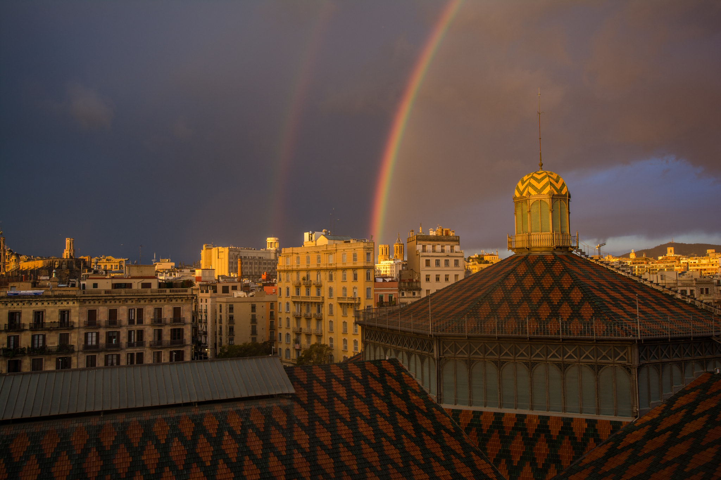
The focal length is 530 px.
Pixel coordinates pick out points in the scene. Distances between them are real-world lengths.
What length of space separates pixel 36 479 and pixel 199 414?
204 inches

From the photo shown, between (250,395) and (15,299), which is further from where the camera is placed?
(15,299)

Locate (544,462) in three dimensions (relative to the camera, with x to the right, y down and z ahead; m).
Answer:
(7.78, 9.43, 22.52)

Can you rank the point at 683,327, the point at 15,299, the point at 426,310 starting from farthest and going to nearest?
the point at 15,299, the point at 426,310, the point at 683,327

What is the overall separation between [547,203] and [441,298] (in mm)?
9373

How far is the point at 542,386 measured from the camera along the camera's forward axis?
24016mm

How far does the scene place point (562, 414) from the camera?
23.5 m

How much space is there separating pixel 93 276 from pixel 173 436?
65.6 m

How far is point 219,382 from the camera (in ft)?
68.0

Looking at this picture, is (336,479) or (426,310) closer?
(336,479)

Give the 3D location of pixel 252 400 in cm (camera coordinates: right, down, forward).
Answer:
(-415, 619, 2047)

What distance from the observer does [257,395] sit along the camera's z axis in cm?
2038

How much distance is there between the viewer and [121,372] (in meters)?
20.1

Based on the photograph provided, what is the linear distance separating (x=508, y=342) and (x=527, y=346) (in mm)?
830

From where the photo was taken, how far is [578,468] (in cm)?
2061

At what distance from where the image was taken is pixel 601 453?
2100 cm

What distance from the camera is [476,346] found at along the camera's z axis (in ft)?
82.8

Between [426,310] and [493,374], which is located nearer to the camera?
[493,374]

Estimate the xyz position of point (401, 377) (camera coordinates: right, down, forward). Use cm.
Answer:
(198, 671, 2588)

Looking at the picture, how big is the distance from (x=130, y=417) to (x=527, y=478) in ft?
51.6

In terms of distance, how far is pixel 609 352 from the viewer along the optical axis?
75.9 ft

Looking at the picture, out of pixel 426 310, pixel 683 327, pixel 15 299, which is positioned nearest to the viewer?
pixel 683 327

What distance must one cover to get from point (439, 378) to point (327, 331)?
181 ft
